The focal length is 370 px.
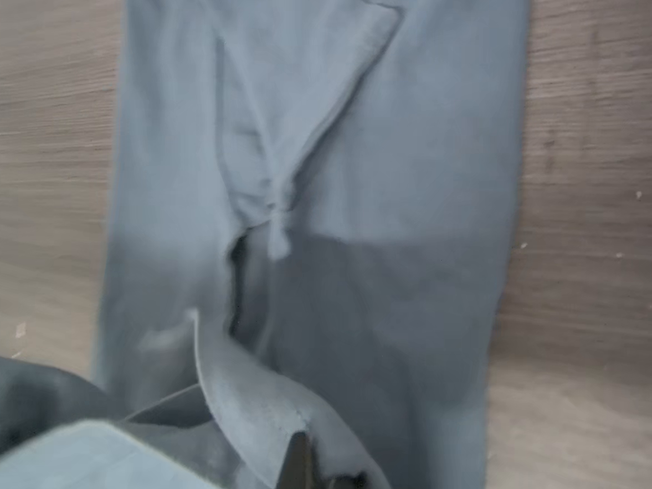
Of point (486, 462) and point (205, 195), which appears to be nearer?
point (486, 462)

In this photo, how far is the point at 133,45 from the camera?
288 mm

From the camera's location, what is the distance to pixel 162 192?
0.818 ft

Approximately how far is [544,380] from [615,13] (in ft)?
0.482

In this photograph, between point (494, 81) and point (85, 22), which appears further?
point (85, 22)

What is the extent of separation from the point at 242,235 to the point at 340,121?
0.081 metres

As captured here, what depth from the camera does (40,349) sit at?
280 mm

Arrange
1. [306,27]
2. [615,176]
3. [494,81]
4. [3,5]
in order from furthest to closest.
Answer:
[3,5] > [306,27] > [494,81] > [615,176]

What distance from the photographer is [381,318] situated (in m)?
0.175

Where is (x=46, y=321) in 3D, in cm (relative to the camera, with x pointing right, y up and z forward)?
(-20.8, -5.4, 28.2)

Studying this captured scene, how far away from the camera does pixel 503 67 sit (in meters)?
0.172

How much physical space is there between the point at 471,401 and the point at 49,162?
351 mm

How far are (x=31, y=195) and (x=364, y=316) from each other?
0.303 metres

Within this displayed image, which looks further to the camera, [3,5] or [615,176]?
[3,5]

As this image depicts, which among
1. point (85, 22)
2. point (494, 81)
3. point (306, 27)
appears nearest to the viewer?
point (494, 81)

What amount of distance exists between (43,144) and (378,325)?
31.9cm

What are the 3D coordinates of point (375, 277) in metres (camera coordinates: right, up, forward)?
(0.024, -0.015, 0.179)

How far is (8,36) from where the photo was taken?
14.69 inches

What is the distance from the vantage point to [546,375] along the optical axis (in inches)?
5.68

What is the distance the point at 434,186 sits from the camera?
17.5 centimetres

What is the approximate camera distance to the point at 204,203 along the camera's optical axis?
0.231m

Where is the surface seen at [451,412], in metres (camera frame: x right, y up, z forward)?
(0.054, -0.068, 0.156)

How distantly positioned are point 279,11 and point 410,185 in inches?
5.33
